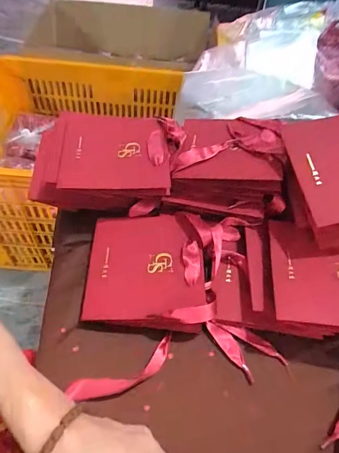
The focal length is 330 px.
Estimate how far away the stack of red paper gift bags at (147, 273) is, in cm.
39.8
